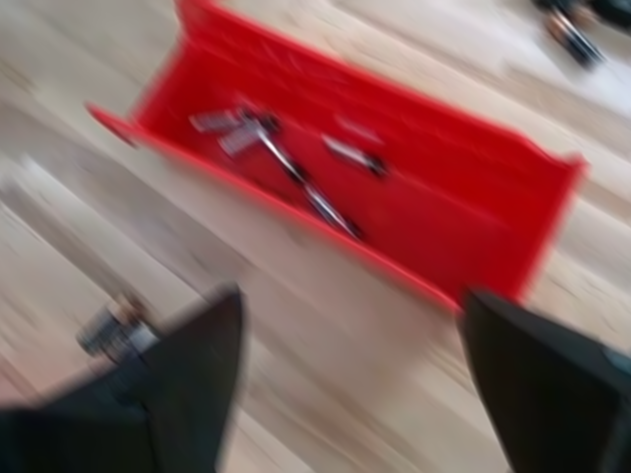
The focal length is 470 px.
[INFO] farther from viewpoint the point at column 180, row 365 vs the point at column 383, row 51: The point at column 383, row 51
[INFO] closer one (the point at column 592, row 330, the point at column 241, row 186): The point at column 241, row 186
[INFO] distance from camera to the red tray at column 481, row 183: 31.1cm
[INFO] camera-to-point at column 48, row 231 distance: 39.4cm
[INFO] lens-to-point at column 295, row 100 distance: 35.5cm
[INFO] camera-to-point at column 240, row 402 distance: 33.9cm
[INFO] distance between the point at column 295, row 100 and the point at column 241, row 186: 11.6cm
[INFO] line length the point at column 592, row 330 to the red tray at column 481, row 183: 12.6cm
